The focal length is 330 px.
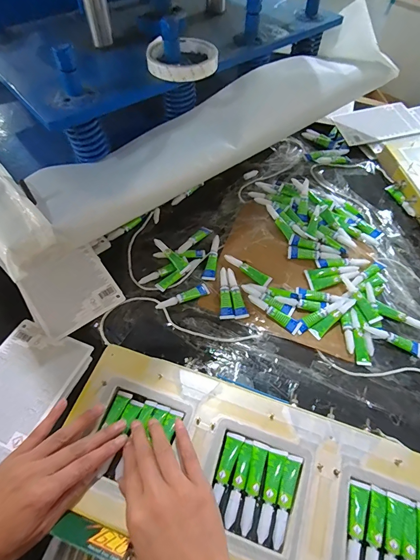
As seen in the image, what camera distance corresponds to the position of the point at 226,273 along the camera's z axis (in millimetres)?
510

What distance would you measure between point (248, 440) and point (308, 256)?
0.954 feet

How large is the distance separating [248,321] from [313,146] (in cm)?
44.2

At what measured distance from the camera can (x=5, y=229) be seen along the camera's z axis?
362mm

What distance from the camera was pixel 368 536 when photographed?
0.319m

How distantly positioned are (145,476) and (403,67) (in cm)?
254.6

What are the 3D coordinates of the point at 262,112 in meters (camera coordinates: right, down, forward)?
(0.074, -0.234, 0.466)

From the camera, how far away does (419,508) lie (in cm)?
32.9

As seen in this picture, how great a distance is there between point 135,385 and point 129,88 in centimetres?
35.7

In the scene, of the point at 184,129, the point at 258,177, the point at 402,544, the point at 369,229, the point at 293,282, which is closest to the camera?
the point at 402,544

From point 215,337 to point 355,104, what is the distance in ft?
2.217

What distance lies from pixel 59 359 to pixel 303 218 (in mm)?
438

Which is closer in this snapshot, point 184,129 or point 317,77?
point 184,129

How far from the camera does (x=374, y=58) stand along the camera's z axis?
0.548 metres

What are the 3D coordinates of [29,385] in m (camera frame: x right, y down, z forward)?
(-0.226, 0.132, 0.417)

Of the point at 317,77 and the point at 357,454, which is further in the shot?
the point at 317,77

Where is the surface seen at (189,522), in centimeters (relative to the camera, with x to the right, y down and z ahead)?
(-1.7, 20.2, 27.7)

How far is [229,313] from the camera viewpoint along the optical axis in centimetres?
47.8

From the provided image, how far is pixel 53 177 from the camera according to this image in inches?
14.94

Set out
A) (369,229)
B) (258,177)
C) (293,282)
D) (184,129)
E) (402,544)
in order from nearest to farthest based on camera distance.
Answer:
(402,544) < (184,129) < (293,282) < (369,229) < (258,177)

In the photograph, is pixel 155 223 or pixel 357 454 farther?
pixel 155 223

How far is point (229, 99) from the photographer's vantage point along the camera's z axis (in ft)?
1.508

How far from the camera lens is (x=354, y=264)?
0.518 m
